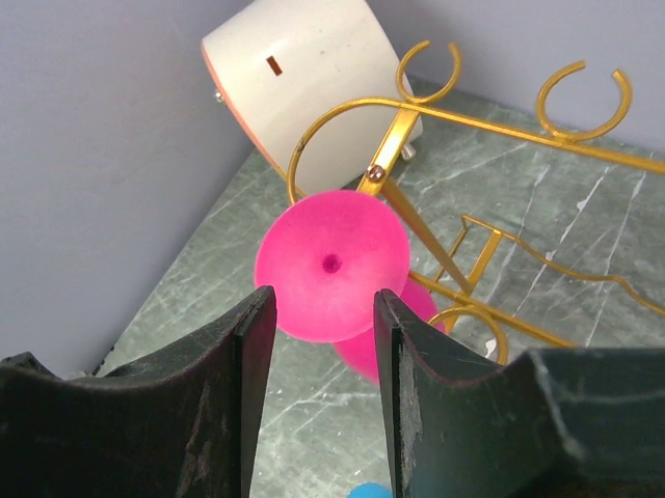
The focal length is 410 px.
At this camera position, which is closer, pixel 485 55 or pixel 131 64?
pixel 485 55

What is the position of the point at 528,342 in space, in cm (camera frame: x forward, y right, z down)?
(44.7, 20.7, 10.7)

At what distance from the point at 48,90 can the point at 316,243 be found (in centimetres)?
49.7

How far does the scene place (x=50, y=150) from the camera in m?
0.528

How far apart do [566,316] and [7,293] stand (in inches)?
28.68

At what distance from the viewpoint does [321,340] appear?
6.91 inches

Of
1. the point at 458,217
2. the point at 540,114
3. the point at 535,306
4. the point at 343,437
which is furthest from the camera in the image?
the point at 458,217

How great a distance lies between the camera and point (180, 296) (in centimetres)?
67.8

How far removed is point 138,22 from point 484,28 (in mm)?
440

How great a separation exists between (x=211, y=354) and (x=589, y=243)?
48.3 centimetres

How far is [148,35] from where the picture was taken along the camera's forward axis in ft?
1.801

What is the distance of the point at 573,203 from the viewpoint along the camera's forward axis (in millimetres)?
479

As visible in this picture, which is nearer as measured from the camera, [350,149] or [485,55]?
[350,149]

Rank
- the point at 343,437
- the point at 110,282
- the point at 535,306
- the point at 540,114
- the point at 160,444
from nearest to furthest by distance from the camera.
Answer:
the point at 160,444, the point at 540,114, the point at 535,306, the point at 343,437, the point at 110,282

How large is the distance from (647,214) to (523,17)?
0.252m

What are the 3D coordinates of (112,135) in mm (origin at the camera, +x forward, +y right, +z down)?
(576, -323, -158)

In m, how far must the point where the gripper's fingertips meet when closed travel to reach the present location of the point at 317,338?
0.036

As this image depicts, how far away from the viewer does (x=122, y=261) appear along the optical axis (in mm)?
680

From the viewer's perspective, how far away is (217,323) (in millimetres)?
110

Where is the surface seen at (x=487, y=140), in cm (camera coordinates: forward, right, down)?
(55.0, 19.9, -14.3)

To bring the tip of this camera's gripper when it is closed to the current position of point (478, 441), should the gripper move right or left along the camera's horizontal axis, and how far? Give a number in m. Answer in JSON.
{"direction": "right", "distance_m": 0.021}

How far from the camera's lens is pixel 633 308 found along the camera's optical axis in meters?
0.419

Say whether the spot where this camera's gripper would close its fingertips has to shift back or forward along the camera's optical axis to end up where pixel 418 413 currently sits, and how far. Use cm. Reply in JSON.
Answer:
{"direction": "back", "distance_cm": 6.7}

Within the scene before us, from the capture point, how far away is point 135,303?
2.419 feet

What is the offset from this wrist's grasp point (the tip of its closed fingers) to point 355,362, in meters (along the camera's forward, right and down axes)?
(0.131, 0.014, 0.063)

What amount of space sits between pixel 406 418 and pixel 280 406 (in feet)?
1.593

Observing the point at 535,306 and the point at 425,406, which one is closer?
the point at 425,406
